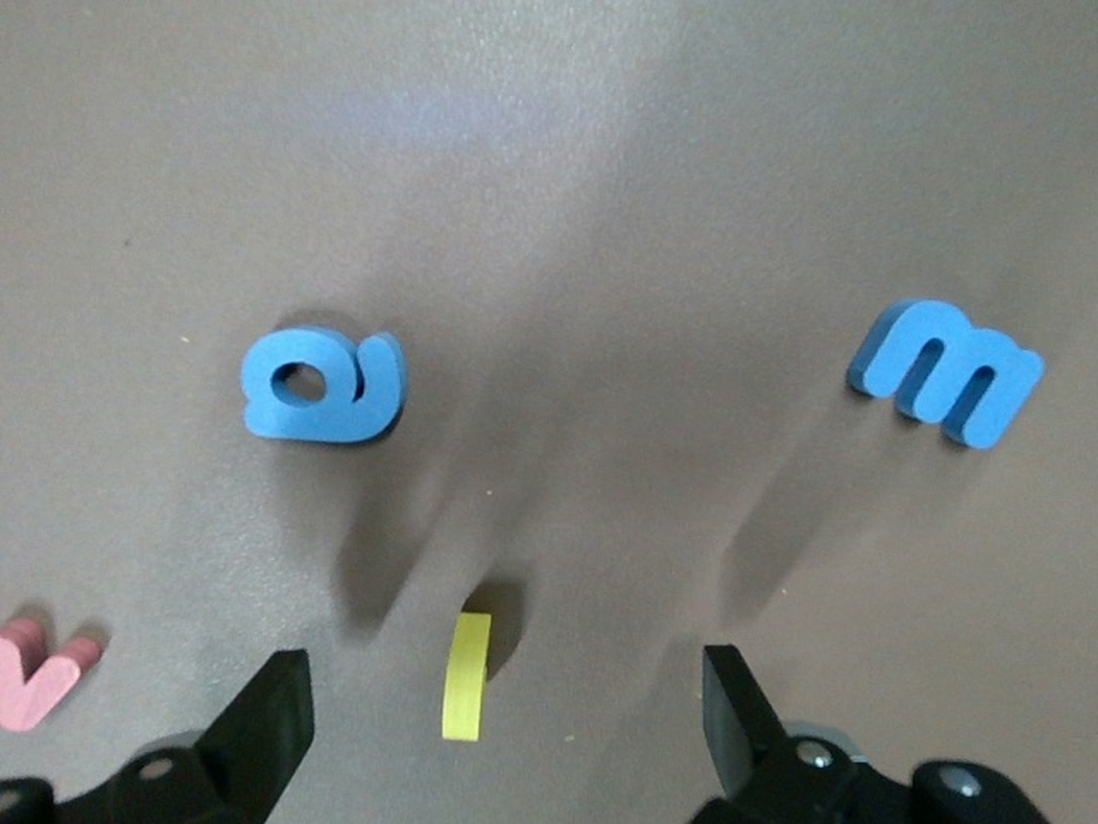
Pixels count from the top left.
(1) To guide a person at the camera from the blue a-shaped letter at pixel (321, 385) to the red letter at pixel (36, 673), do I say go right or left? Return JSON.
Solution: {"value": "left"}
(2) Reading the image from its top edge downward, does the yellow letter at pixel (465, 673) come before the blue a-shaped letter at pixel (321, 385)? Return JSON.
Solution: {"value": "no"}
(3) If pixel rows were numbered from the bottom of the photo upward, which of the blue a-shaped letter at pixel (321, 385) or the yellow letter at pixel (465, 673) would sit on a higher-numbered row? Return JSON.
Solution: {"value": "the blue a-shaped letter"}
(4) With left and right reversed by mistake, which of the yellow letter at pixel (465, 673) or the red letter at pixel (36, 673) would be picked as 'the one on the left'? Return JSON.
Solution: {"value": "the yellow letter"}
